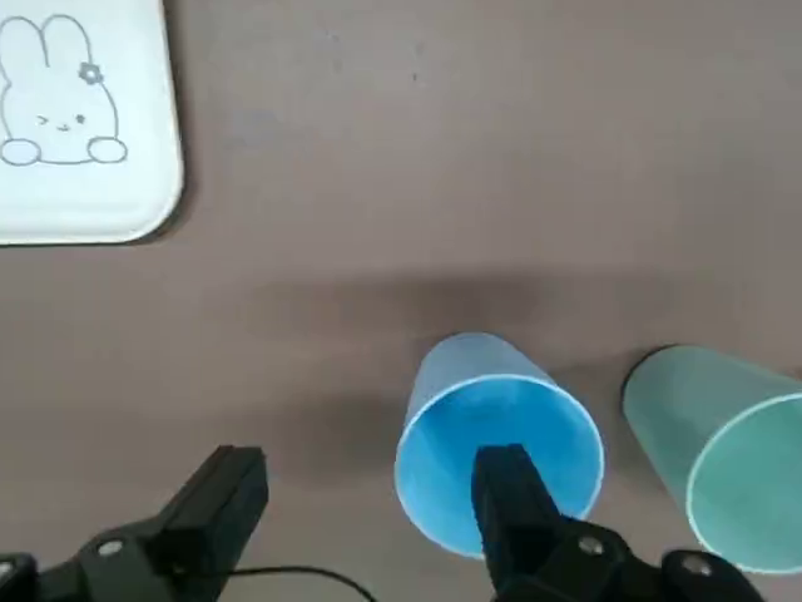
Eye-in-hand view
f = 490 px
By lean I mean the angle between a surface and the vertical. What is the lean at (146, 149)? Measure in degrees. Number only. 90
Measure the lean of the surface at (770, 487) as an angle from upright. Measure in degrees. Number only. 14
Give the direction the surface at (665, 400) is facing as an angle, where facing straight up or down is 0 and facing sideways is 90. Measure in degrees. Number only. 82
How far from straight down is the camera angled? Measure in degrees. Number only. 13
